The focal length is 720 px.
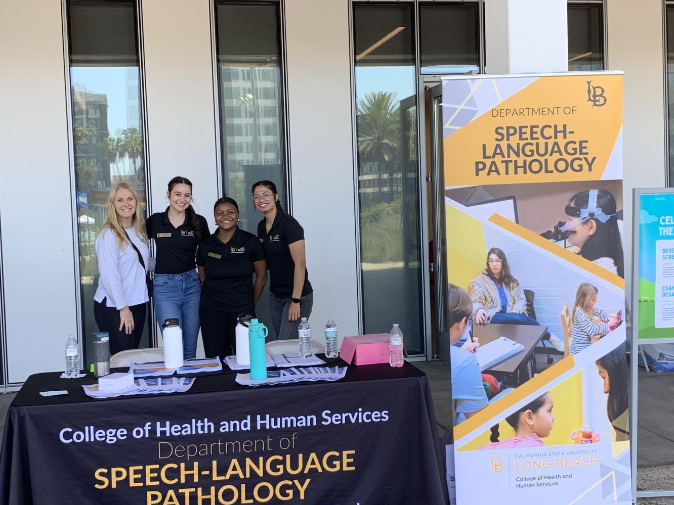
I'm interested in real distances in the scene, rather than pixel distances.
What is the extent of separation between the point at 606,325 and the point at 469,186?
35.1 inches

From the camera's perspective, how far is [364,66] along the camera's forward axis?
636cm

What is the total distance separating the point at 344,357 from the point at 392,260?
9.82 feet

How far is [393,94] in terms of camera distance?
644 cm

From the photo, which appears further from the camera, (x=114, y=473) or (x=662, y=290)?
(x=662, y=290)

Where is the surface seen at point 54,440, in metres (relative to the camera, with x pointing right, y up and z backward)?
(-1.14, -0.76, -2.87)

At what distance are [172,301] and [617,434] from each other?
2790mm

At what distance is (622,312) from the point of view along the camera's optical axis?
3.33 m

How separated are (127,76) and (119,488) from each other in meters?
3.98

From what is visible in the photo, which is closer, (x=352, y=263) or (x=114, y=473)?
(x=114, y=473)

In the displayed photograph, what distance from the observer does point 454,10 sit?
6.54m

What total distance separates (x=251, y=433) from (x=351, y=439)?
1.43 feet

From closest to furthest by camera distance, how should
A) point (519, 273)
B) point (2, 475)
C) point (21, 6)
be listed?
point (2, 475), point (519, 273), point (21, 6)

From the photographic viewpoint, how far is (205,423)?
3.00 meters

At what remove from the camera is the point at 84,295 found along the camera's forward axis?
5972 mm

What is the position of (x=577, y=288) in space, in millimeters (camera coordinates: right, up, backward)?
(1094, -163, -3323)

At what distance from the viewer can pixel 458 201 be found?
10.8 feet

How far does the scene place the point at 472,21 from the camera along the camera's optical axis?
21.6 feet

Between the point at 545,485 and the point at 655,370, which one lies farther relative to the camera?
the point at 655,370

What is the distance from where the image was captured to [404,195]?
651 cm

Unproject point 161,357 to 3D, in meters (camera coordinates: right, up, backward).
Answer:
(-0.95, -0.57, -3.86)

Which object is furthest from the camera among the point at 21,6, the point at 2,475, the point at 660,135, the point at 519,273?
the point at 660,135

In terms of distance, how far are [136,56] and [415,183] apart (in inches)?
104
